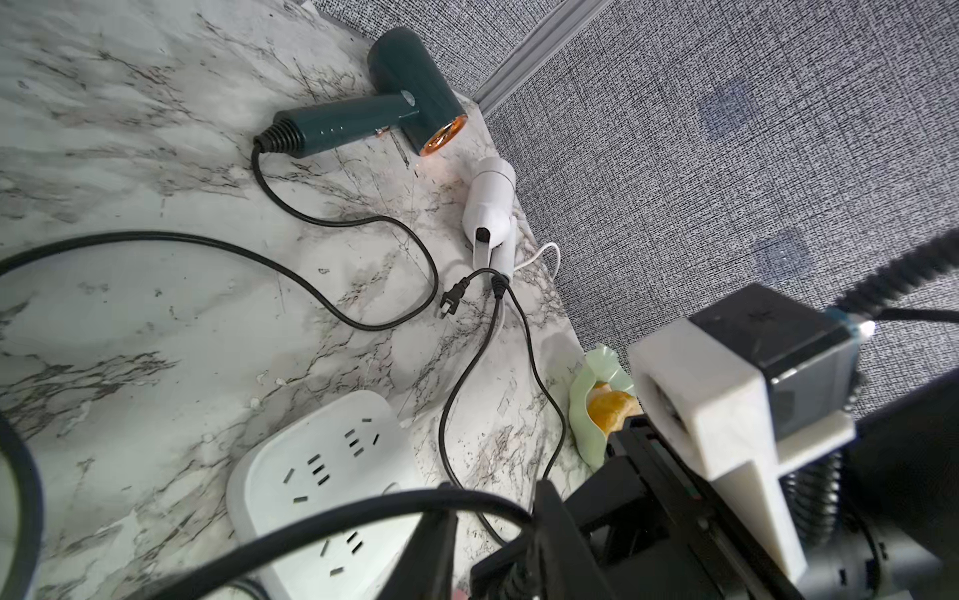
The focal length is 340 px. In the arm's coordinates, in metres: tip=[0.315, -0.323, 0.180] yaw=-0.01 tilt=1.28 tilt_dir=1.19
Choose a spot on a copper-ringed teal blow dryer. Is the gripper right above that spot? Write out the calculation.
Copper-ringed teal blow dryer: at (414, 103)
Where the gripper would land: (276, 528)
Offset right in the image: about -0.001 m
Offset up in the image: about 0.373 m
Image right, in the arm's axes = (cos(yaw), sin(yaw)) = (cos(-0.01), sin(-0.01)) = (1.000, -0.010)
Image up, in the arm's axes = (-sin(yaw), cos(yaw)) = (0.010, 1.000)
Move = offset right * image right + offset up * image up = -0.001 * (1.000, -0.010) + 0.373 * (0.010, 1.000) = (0.003, 0.373) m
Target = tip + move = (0.315, -0.323) + (0.003, 0.373) = (0.318, 0.050) m
Length of the move = sqrt(0.003^2 + 0.373^2) = 0.373 m
Lined up (within 0.02 m)? 0.373 >= 0.02, so no
